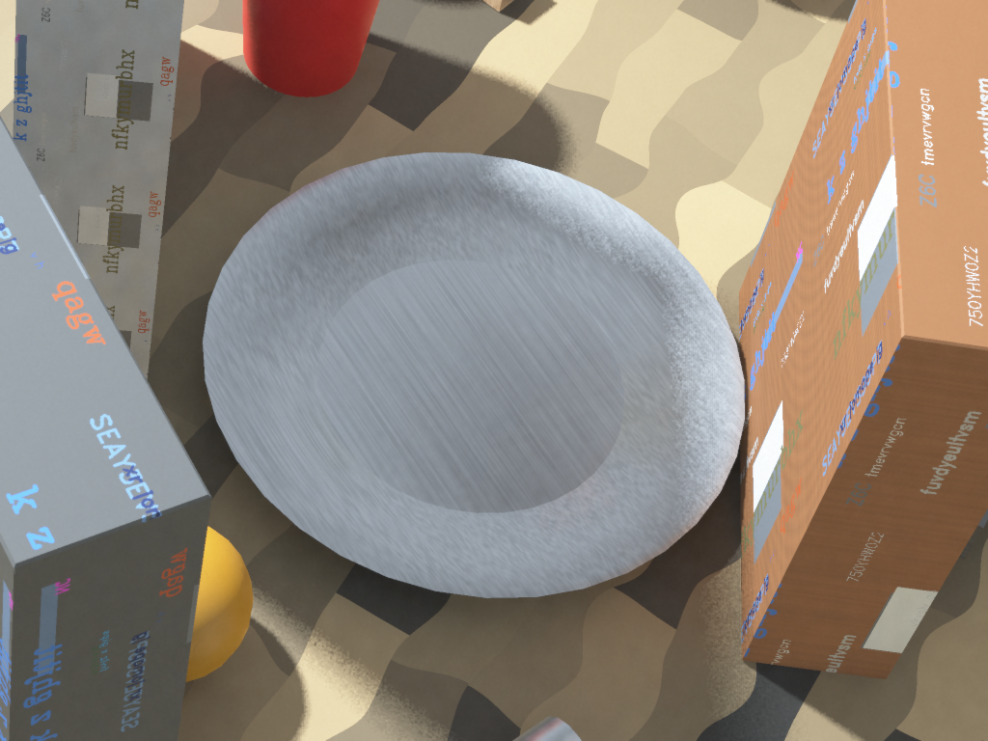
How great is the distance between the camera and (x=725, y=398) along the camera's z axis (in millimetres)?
1019

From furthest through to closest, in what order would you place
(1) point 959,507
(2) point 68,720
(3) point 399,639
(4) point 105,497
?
(3) point 399,639 → (1) point 959,507 → (2) point 68,720 → (4) point 105,497

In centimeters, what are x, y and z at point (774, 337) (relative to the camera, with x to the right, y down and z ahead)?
(11.0, -1.3, 99.1)

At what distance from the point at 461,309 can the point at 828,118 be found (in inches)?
7.06

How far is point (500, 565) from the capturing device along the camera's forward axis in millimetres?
958

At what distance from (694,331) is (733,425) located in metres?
0.050

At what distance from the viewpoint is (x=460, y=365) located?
1.023 m

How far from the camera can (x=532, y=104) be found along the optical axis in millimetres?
1119

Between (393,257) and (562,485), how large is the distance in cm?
12.6

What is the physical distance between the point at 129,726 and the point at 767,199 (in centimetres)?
48.8

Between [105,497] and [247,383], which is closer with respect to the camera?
[105,497]

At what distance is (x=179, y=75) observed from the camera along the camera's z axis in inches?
43.10

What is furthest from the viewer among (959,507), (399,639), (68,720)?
(399,639)

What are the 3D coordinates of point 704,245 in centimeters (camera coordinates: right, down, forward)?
(9.1, -5.4, 108.8)

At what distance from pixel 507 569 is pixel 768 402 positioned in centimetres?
12.3

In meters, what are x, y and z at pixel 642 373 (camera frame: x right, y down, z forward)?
(0.060, 0.001, 1.032)

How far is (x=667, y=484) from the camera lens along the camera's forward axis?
0.994 m

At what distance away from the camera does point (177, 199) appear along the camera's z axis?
1054 millimetres

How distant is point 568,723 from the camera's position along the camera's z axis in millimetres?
939

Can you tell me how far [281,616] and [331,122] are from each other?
24.9cm

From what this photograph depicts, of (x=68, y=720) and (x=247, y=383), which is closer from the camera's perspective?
(x=68, y=720)

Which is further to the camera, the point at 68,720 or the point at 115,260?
the point at 115,260

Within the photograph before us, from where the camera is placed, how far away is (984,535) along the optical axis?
1.022 metres
